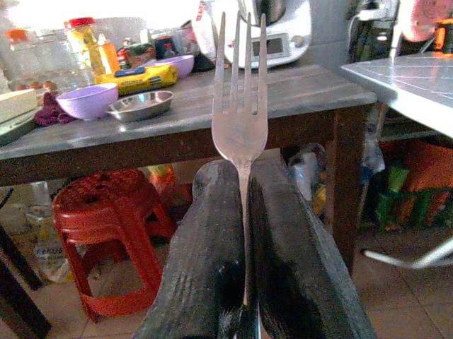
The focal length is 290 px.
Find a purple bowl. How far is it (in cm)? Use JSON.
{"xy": [87, 104], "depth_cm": 64.0}
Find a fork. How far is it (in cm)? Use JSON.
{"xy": [239, 130], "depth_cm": 11.4}
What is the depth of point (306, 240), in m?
0.060
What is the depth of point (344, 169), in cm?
62.2
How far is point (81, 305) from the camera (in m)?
1.076
